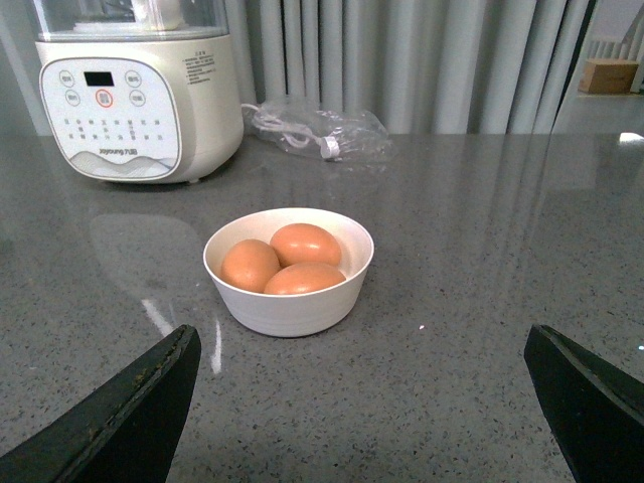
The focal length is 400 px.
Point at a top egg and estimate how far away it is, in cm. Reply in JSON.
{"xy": [298, 242], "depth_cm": 29.9}
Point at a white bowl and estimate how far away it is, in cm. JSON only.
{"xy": [283, 316], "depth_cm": 24.5}
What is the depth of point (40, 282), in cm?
32.8
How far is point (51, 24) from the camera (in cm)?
41.9
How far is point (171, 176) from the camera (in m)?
0.464
